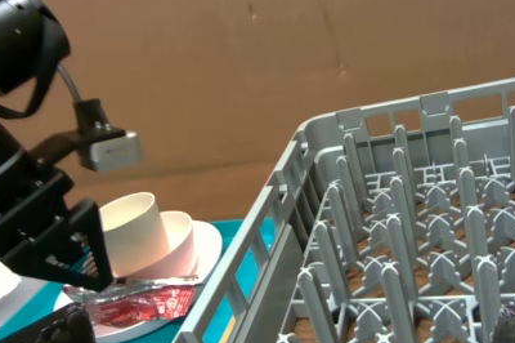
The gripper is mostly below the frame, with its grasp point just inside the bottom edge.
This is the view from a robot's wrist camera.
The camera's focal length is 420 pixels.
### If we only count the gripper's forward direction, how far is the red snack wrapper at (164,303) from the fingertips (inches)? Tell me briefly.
Roughly 9.1 inches ahead of the tips.

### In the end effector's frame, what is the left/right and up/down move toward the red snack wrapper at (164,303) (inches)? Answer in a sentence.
Shift 4.7 inches to the left and 7.9 inches down.

